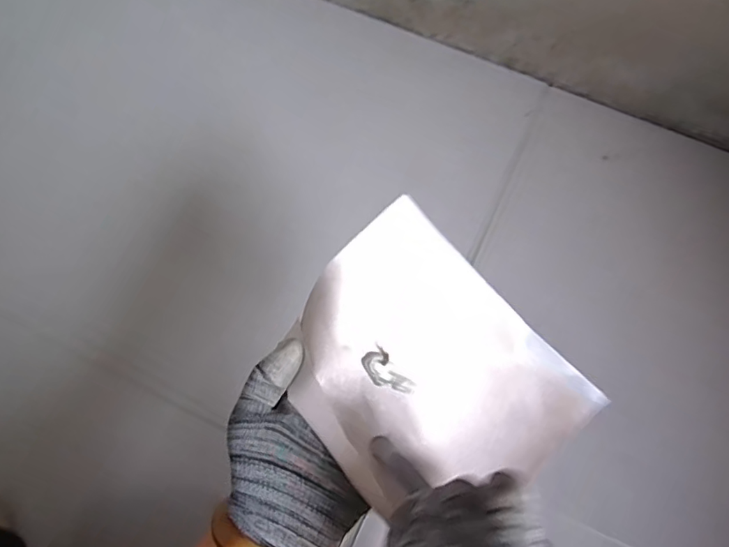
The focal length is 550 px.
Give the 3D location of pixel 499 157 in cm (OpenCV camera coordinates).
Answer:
(17.8, -15.3, 71.8)

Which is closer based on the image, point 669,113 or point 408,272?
point 408,272

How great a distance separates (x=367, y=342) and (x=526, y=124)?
49.7cm

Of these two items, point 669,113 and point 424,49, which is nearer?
point 669,113

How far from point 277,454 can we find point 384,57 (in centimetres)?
64.6

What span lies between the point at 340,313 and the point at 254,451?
0.091 metres

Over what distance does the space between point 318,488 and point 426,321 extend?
11.7 cm

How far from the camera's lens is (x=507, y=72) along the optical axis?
74.5 centimetres

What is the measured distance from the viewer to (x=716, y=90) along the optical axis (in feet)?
2.068

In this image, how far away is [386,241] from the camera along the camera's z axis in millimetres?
340

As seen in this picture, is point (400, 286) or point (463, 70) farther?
point (463, 70)

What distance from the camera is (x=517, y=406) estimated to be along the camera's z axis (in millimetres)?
333

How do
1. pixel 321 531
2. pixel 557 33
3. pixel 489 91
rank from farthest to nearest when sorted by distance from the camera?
pixel 489 91 > pixel 557 33 > pixel 321 531

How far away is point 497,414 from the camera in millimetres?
333

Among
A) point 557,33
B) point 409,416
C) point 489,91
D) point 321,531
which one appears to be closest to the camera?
point 321,531

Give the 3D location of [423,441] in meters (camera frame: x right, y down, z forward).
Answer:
(0.036, 0.102, 0.331)

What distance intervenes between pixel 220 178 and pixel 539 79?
1.482ft

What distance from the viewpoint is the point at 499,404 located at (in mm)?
334

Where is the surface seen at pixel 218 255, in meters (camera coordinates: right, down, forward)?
(-0.180, -0.023, 0.674)

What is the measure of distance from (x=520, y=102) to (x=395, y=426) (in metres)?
0.546

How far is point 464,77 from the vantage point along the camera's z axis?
2.500ft

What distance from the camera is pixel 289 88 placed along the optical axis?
771 millimetres

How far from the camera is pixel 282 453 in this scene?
0.992 ft
